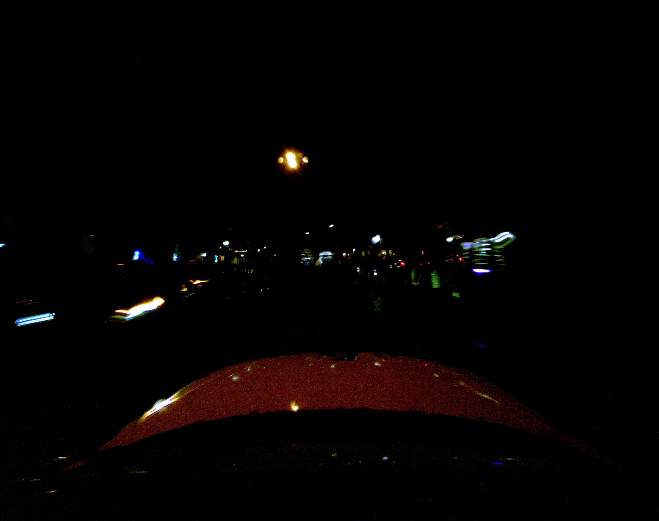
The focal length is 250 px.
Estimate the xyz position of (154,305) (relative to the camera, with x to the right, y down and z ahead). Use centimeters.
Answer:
(-295, 75, 406)

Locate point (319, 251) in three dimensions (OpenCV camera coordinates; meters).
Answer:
(-1.96, -1.05, 34.06)

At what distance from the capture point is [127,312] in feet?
12.2

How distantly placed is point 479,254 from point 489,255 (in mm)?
877

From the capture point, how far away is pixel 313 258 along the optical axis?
3212cm

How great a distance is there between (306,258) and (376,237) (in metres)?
12.0

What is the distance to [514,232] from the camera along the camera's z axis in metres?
6.80

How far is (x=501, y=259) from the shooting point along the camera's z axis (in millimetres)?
7670

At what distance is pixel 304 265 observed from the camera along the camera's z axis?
105 feet

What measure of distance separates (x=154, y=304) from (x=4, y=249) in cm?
911

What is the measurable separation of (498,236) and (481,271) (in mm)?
1242

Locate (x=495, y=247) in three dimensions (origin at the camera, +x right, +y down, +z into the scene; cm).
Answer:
(511, -35, 779)

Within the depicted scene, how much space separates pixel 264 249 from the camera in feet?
109

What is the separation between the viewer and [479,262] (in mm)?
8790

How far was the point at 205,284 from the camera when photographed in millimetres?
5252

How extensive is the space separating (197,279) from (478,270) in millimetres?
8411

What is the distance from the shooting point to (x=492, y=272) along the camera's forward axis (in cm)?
767
